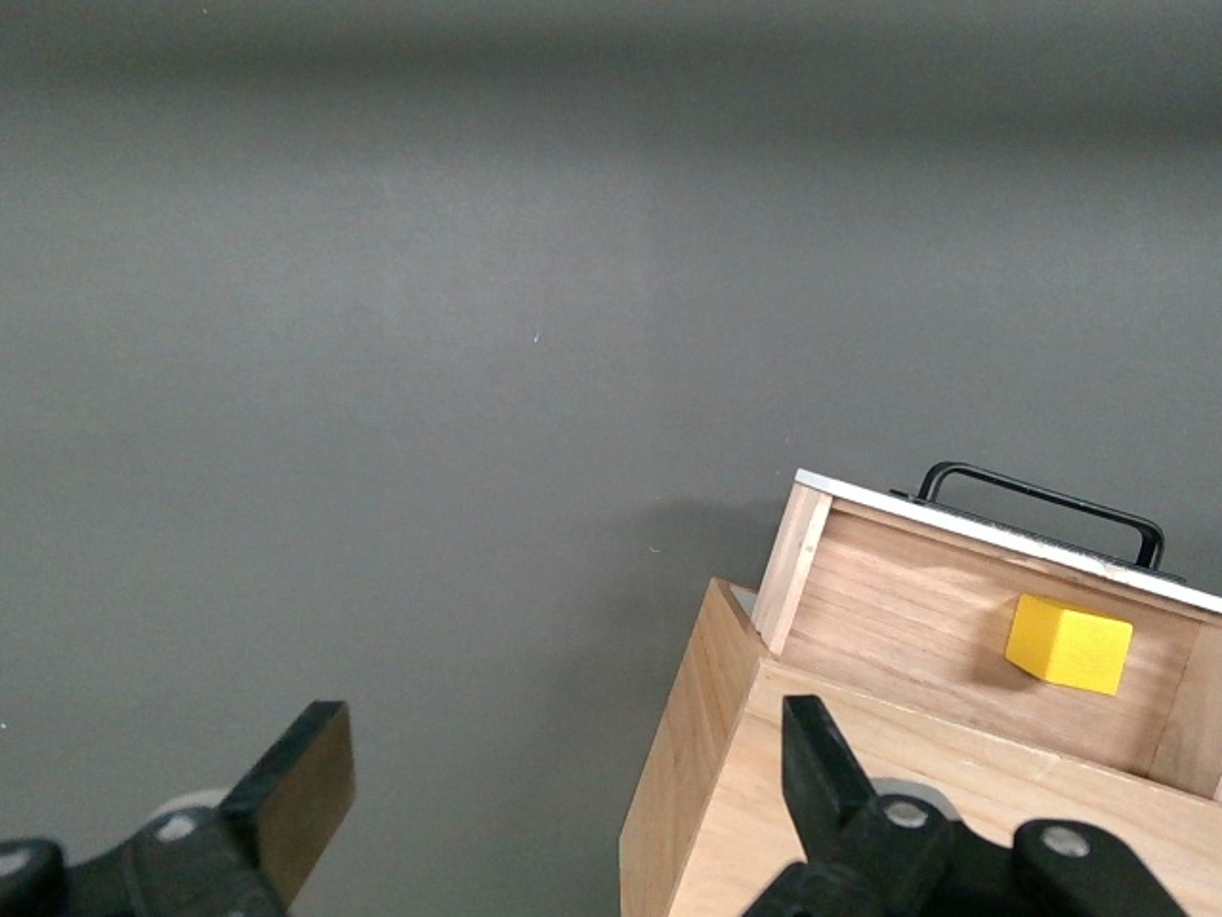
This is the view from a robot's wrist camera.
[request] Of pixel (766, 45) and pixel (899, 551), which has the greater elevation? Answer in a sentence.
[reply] The one that's higher is pixel (899, 551).
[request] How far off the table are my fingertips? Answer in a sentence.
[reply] The fingertips are 18.5 in off the table.
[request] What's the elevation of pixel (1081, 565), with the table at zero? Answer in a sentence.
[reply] Relative to the table, the height of pixel (1081, 565) is 7.1 in.
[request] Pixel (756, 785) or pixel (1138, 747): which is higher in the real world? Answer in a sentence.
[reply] Of pixel (756, 785) and pixel (1138, 747), pixel (756, 785) is higher.
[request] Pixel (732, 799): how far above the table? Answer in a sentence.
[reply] Pixel (732, 799) is 8.4 in above the table.
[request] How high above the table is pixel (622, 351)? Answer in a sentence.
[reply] Pixel (622, 351) is 0.0 in above the table.
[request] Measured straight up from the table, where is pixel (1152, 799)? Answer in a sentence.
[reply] Relative to the table, the height of pixel (1152, 799) is 8.4 in.
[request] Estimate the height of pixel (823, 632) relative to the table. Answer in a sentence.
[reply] Pixel (823, 632) is 5.0 in above the table.
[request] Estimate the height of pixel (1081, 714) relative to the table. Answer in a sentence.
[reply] Relative to the table, the height of pixel (1081, 714) is 5.1 in.
